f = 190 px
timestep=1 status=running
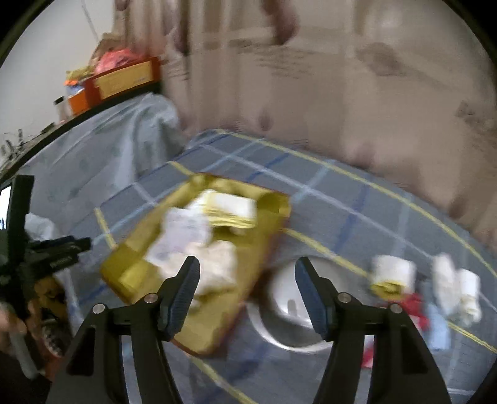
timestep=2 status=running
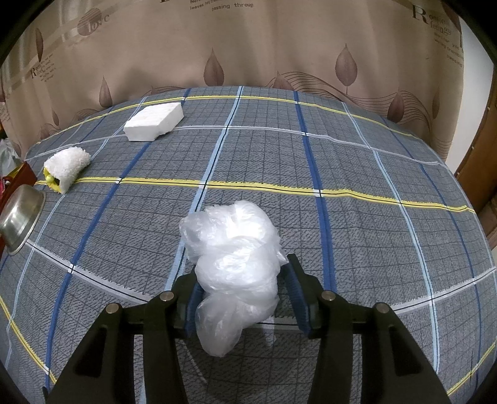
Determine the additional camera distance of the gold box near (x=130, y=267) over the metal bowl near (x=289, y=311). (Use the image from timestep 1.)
Approximately 6.6cm

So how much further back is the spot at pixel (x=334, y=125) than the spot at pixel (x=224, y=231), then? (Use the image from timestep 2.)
Approximately 16.3cm

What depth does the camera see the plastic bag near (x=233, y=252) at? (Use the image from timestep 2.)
Approximately 8.9cm

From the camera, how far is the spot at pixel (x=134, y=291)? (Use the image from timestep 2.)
Approximately 10.8cm

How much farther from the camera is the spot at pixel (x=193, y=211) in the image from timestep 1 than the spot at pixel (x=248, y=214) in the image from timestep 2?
20.1cm

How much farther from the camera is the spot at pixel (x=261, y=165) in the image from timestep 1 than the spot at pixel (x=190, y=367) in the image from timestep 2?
34.5cm

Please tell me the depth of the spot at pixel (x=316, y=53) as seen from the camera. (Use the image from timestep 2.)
Approximately 25.8cm

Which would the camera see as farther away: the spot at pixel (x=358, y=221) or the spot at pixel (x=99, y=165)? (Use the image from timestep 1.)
The spot at pixel (x=99, y=165)

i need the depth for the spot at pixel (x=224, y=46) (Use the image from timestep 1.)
Approximately 39.2cm

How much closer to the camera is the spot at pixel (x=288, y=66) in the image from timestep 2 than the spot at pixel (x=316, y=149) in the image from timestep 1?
16.3cm

